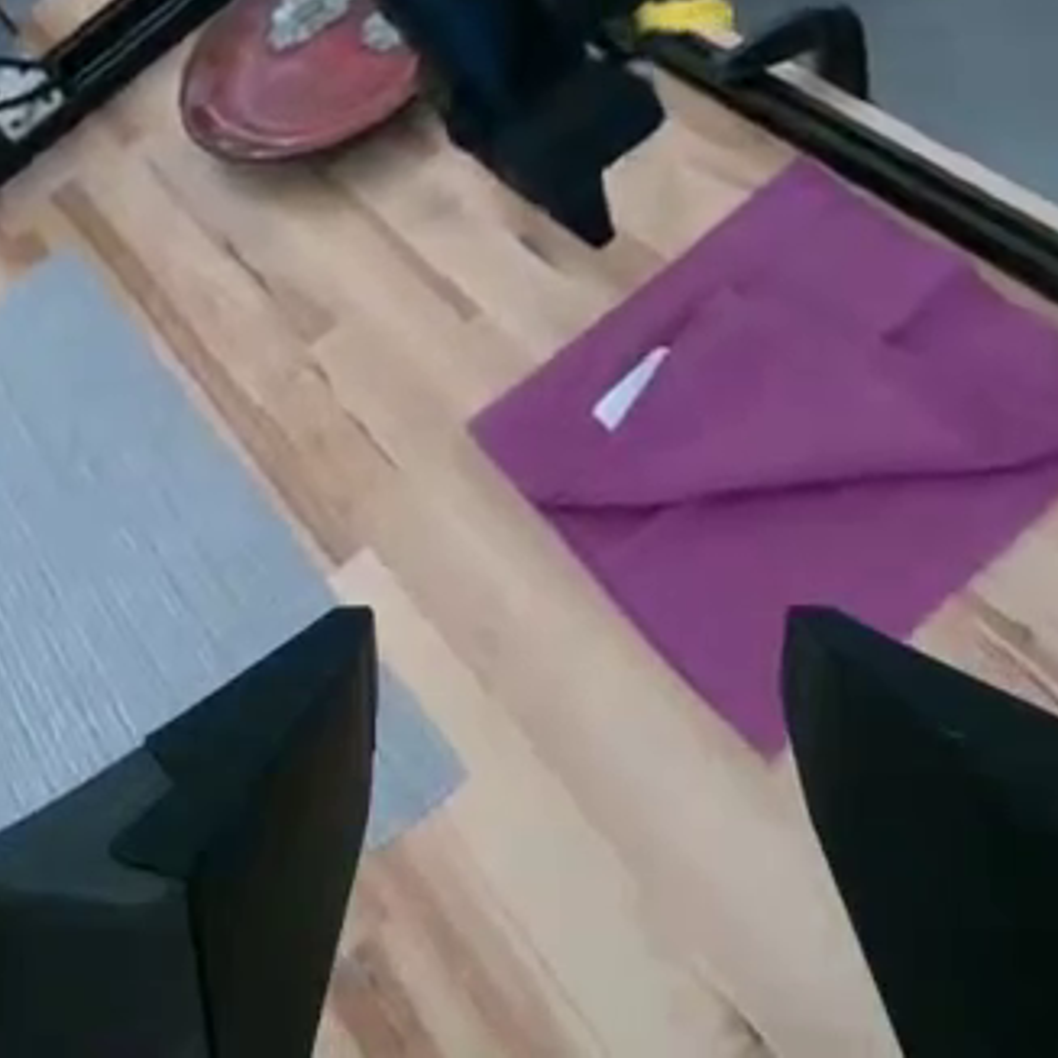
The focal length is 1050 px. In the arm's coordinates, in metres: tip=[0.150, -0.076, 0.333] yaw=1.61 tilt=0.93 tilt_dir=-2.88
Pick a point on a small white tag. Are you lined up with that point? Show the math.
Small white tag: at (632, 393)
Spot straight below the gripper: (785, 979)
Offset right in the image ≈ -0.038 m
Offset up in the image ≈ 0.267 m
Image right, in the arm's axes = (cos(yaw), sin(yaw)) = (cos(1.61), sin(1.61)) = (-0.039, 0.999)
Image up, in the arm's axes = (-sin(yaw), cos(yaw)) = (-0.999, -0.039)
Move = offset right · image right + offset up · image up = -0.038 · (-0.039, 0.999) + 0.267 · (-0.999, -0.039) = (-0.265, -0.048) m
New position = tip + move = (0.150, -0.076) + (-0.265, -0.048) = (-0.115, -0.124) m
Distance to move = √((-0.265)² + (-0.048)²) = 0.269 m
Lined up (within 0.02 m)? 0.269 ≥ 0.02, so no
